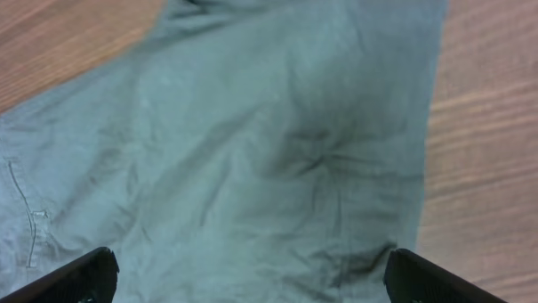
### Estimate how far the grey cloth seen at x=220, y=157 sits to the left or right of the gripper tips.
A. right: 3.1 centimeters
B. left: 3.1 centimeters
B

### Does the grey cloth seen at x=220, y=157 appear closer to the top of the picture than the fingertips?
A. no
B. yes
B

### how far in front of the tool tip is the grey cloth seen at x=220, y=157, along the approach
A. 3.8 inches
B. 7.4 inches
B

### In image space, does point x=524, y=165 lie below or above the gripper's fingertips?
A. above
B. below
A

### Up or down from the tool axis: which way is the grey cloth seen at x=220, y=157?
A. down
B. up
A

